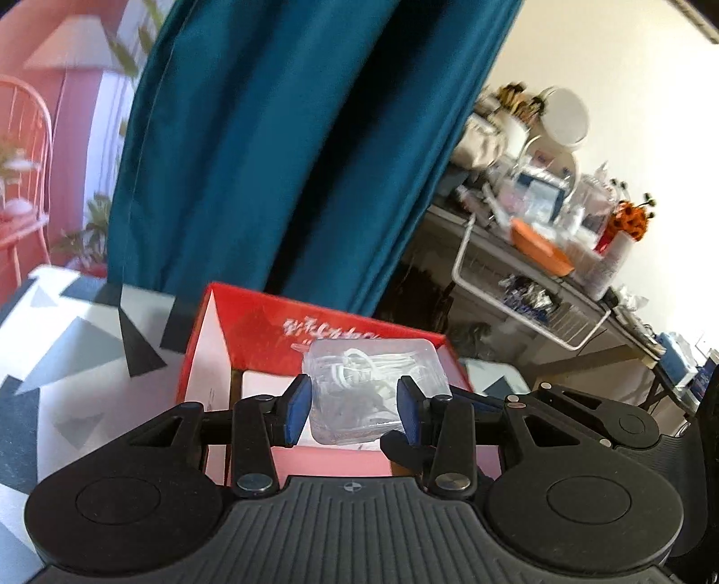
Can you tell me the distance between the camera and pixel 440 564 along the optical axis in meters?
0.039

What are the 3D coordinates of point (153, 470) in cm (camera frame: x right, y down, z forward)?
(-4.3, 3.6, 5.6)

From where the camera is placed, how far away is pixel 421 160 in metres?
0.451

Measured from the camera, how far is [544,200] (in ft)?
2.396

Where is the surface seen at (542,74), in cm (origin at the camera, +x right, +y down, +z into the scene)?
(57.8, -70.5, 73.0)

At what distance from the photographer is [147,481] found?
0.052m

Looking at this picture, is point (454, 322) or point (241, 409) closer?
point (241, 409)

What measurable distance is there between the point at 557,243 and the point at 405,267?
46.9 cm

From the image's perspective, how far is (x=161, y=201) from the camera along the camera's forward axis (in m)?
0.364

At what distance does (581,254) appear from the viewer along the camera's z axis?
1.939ft

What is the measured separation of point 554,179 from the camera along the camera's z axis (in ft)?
2.342

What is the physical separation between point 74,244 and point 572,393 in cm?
102.8

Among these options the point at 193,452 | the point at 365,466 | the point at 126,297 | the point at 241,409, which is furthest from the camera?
the point at 126,297

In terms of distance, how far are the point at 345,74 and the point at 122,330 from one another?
0.422 metres

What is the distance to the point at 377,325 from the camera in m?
0.398

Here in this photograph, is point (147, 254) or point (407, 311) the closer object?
point (147, 254)

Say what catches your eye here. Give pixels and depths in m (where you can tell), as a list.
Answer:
- clear plastic box (375, 391)
- open red carton (252, 315): 0.358 m
- teal curtain (270, 157): 0.353 m
- wire basket (530, 292)
- table (68, 355): 0.297 m

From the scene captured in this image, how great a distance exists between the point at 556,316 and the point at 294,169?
640 mm
